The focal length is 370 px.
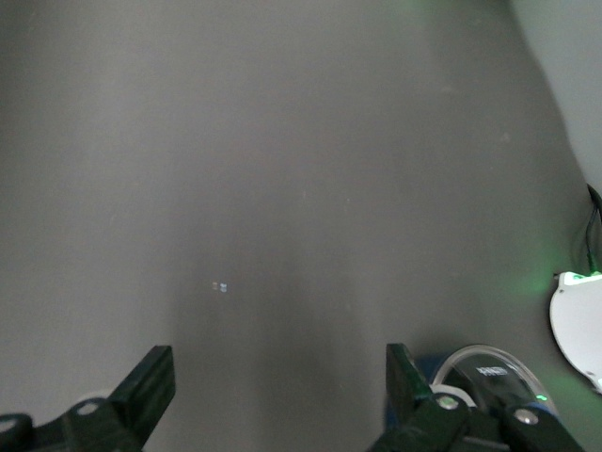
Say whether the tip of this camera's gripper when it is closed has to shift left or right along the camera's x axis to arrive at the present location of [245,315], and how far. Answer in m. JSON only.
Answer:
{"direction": "left", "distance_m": 0.055}

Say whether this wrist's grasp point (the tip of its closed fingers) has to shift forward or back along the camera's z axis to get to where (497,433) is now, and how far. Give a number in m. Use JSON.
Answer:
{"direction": "back", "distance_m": 0.066}

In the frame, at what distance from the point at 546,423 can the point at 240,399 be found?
326 mm

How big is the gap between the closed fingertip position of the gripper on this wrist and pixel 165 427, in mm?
242

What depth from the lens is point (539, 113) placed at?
78.1 centimetres

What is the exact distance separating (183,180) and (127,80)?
0.151 m

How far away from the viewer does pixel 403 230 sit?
527 millimetres

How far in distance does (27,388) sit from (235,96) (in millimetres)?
401

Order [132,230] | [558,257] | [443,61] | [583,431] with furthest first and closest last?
[443,61]
[558,257]
[583,431]
[132,230]

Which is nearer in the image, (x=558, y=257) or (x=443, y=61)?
(x=558, y=257)

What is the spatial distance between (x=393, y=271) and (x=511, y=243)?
24.8 cm

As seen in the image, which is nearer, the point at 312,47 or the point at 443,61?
the point at 312,47

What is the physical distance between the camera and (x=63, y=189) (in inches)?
14.90

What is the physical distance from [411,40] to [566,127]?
0.405 metres

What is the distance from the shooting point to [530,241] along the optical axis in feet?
2.031

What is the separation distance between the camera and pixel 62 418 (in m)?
0.103

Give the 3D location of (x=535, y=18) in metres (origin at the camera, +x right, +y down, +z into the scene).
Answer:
(0.552, -0.503, 0.861)

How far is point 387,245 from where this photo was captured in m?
0.506

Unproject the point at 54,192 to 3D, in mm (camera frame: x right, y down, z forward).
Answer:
(-259, -39, 375)

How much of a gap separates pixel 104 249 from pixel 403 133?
1.539 feet

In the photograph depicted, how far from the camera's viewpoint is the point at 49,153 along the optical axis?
38.6 cm

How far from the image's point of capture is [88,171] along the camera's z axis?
0.395 meters

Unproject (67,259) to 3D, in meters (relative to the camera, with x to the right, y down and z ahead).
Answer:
(-0.234, 0.029, 0.357)

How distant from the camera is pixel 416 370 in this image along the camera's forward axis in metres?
0.127

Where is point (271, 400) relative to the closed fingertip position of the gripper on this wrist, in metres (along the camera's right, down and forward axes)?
(-0.024, 0.116, 0.214)

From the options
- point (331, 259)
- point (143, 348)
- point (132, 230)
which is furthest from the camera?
point (331, 259)

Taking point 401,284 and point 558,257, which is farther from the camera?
point 558,257
